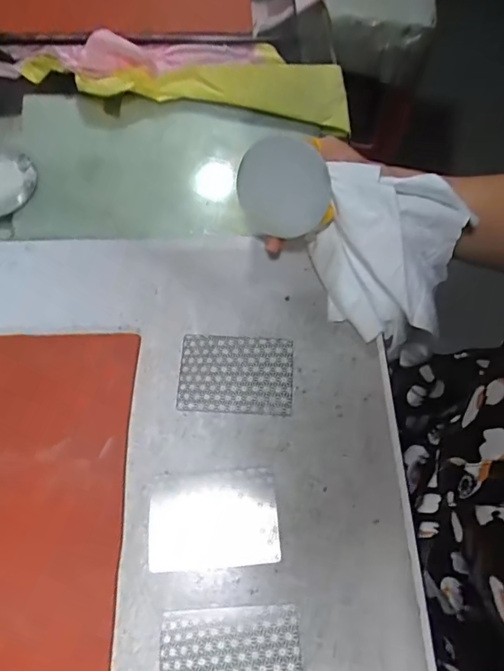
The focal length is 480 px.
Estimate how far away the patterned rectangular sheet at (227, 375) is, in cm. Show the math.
Edge pixels: (178, 375), (292, 375)
Actual span ≈ 8.9 cm
Span in the image = 292 - 178 = 114 px
Distance from the camera = focal length * actual span / span in the image = 480 * 8.9 / 114 = 37.5 cm
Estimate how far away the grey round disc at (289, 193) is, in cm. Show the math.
Edge pixels: (283, 134), (283, 240)
Actual span ≈ 8.4 cm
Span in the image = 240 - 134 = 106 px
Distance from the camera = focal length * actual span / span in the image = 480 * 8.4 / 106 = 38.0 cm
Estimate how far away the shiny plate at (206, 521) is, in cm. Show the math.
Edge pixels: (148, 520), (278, 521)
Actual span ≈ 9.0 cm
Span in the image = sqrt((278 - 148)^2 + (521 - 520)^2) = 130 px
Distance from the camera = focal length * actual span / span in the image = 480 * 9.0 / 130 = 33.2 cm
